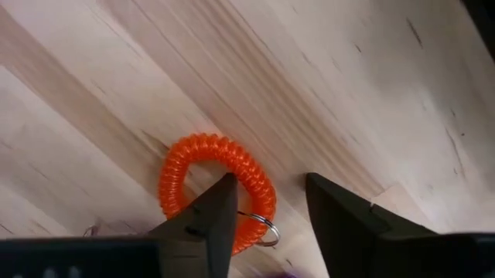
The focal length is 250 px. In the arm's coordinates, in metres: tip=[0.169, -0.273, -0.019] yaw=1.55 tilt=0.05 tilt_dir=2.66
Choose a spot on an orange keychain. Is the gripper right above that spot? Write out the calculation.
Orange keychain: pixel (203, 179)
Spot straight below the gripper: (276, 182)
Gap right in the picture ≈ -0.031 m
Gap up in the picture ≈ 0.003 m
Picture right, in the arm's axes = (cos(yaw), sin(yaw)) = (cos(1.55), sin(1.55)) = (0.021, 1.000)
Picture up, in the arm's axes = (-sin(yaw), cos(yaw)) = (-1.000, 0.021)
Move = gap right * picture right + gap up * picture up = -0.031 * (0.021, 1.000) + 0.003 * (-1.000, 0.021) = (-0.004, -0.031) m
New position = tip + move = (0.169, -0.273) + (-0.004, -0.031) = (0.165, -0.304) m
Length of the move = sqrt((-0.004)^2 + (-0.031)^2) = 0.031 m
Lined up (within 0.02 m)? 0.031 >= 0.02, so no
